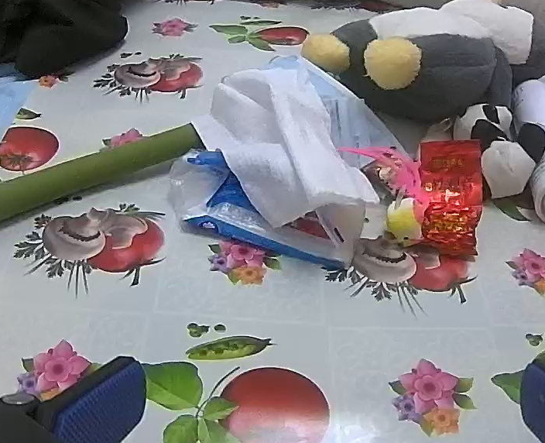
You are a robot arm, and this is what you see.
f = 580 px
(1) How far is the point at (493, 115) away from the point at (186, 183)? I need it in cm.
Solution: That's roughly 30.8 centimetres.
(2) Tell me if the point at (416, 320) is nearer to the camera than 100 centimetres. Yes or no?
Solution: Yes
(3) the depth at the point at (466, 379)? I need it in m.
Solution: 0.381 metres or so.
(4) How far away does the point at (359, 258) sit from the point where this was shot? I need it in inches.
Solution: The camera is 18.4 inches from the point at (359, 258).
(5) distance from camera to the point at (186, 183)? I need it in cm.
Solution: It's about 49.3 centimetres away.
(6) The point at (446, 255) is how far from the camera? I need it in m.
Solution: 0.475 metres or so.
